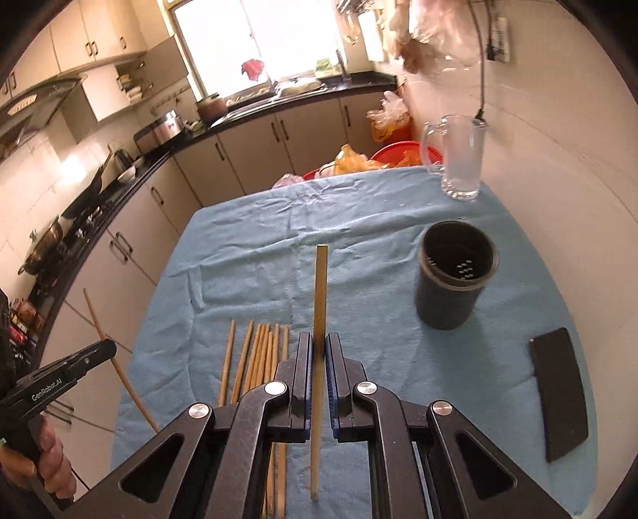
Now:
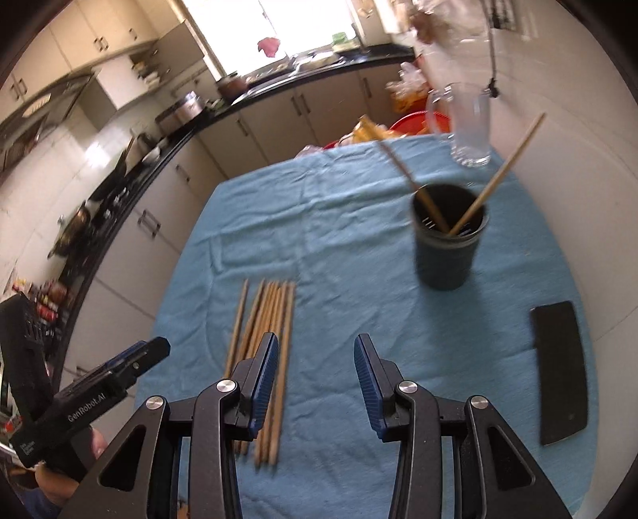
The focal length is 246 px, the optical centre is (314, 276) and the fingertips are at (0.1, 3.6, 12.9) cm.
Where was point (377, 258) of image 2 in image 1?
[376, 298]
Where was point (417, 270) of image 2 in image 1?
[419, 310]
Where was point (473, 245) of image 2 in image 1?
[481, 287]
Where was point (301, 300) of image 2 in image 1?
[296, 345]
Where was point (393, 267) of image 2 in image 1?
[393, 307]
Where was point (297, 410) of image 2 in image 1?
[303, 461]
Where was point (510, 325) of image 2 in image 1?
[511, 358]
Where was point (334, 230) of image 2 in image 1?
[328, 268]
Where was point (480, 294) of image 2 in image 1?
[481, 331]
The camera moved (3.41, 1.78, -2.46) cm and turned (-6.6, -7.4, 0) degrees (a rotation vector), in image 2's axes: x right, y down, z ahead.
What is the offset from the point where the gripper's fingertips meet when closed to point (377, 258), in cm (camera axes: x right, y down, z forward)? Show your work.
In image 1: (376, 298)
Lens distortion: small
With the camera's turn undone = (376, 298) rotated by (6.6, 7.4, 0) degrees = (411, 270)
Disparity in x = 411 - 377 = 34 px
Pixels from centre = 411 - 314 = 97 px
Depth = (focal length · move right - pixels from centre · move ahead) / disparity = (246 · 3.41 - 97 · (-2.46)) / 34 = (838.86 - (-238.62)) / 34 = 1077.48 / 34 = 31.7 cm
Right of the camera ≈ 8.4 cm
Down from the camera ≈ -2.4 cm
From the fingertips = (right, down, depth) - fingertips = (8.4, -2.4, 31.7) - (0.1, 3.6, 12.9) = (8.3, -6.0, 18.8) cm
Between the fingers? no
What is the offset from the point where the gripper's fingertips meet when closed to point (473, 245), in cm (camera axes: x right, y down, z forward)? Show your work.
In image 1: (481, 287)
Lens distortion: too large to triangulate
Depth by eye ≈ 19.3 cm
Right of the camera ≈ 14.9 cm
Down from the camera ≈ -2.9 cm
From the fingertips = (right, down, depth) - fingertips = (14.9, -2.9, 19.3) - (0.1, 3.6, 12.9) = (14.8, -6.5, 6.4) cm
Between the fingers? no
